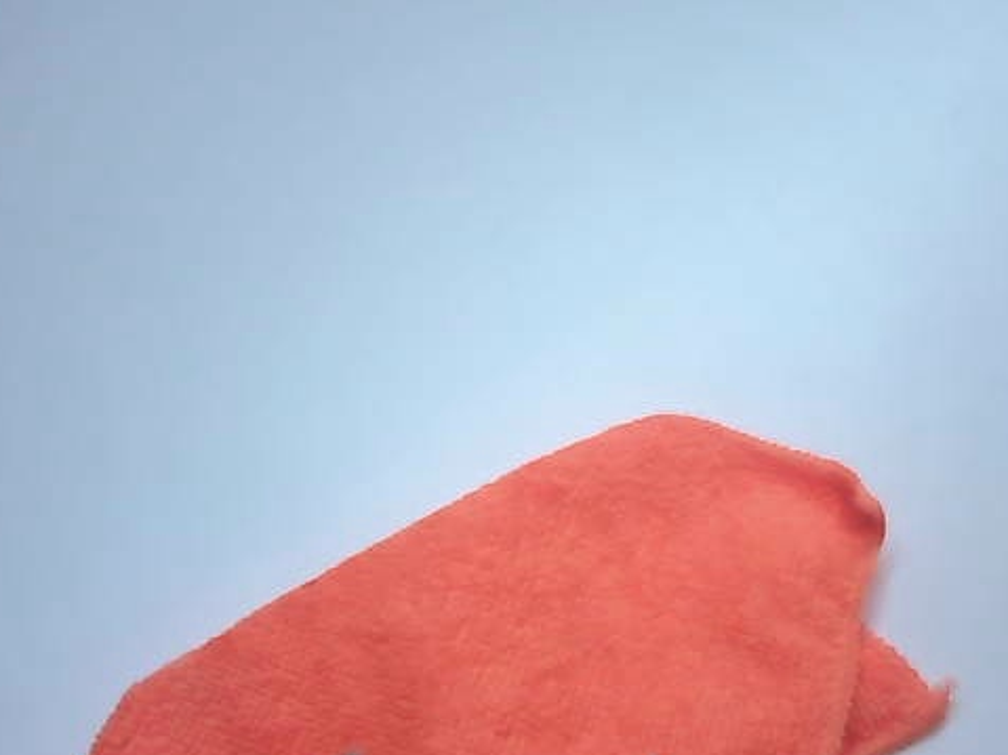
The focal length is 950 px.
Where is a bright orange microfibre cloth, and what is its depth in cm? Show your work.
Location: (642, 596)
Edges: (163, 668), (912, 668)
Size in pixels = 912 - 163 = 749 px
Actual size ≈ 16.3 cm
Depth = focal length × actual size / size in pixels = 950 × 16.3 / 749 = 20.7 cm
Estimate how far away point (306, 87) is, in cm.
35.2
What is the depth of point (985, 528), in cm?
24.1
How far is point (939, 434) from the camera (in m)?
0.26
